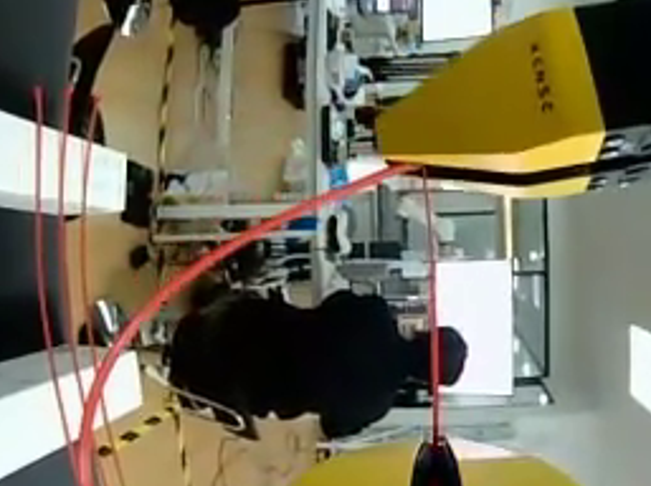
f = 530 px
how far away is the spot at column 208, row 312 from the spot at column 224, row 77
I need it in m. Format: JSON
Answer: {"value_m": 1.28}
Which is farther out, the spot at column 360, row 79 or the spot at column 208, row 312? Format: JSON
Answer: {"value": "spot at column 360, row 79"}
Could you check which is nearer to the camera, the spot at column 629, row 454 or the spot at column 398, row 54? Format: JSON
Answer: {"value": "spot at column 629, row 454"}
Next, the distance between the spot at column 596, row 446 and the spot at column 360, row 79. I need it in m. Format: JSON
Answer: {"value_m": 4.16}
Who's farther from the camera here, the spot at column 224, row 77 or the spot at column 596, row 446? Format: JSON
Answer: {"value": "spot at column 596, row 446"}
